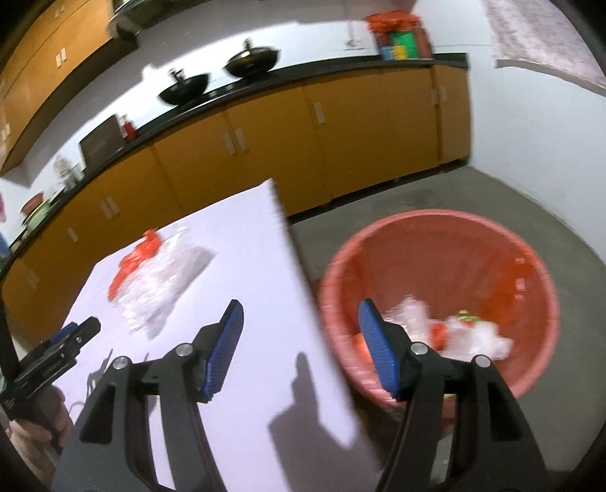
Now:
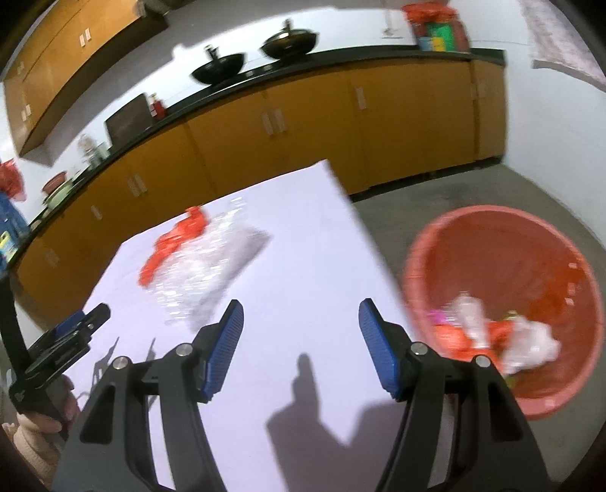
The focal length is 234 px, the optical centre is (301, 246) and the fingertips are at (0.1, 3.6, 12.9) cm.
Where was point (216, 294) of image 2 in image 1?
[168, 306]
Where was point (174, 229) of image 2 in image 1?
[134, 251]
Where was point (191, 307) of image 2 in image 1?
[147, 318]
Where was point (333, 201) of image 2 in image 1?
[268, 219]
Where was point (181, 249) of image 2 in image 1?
[139, 268]
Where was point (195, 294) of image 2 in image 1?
[150, 307]
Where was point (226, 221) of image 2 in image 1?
[173, 243]
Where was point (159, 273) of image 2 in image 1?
[122, 290]
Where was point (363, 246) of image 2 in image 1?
[287, 259]
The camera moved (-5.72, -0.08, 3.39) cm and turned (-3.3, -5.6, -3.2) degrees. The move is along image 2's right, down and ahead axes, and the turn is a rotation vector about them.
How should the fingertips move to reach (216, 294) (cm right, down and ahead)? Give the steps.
In image 1: (168, 306)
Lens distortion: too large to triangulate
Estimated depth ≈ 25.6 cm
Right of the camera ≈ -9.9 cm
Down from the camera ≈ 5.6 cm
Offset = (right, down, depth) − fingertips = (-9.9, 5.6, 25.6) − (0.1, 3.6, 12.9) = (-10.0, 2.0, 12.7) cm
Between the fingers? no
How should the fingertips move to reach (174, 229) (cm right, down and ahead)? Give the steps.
In image 1: (134, 251)
Lens distortion: too large to triangulate
Estimated depth ≈ 30.1 cm
Right of the camera ≈ -18.4 cm
Down from the camera ≈ -2.4 cm
Offset = (right, down, depth) − fingertips = (-18.4, -2.4, 30.1) − (0.1, 3.6, 12.9) = (-18.5, -6.0, 17.2) cm
Between the fingers? no
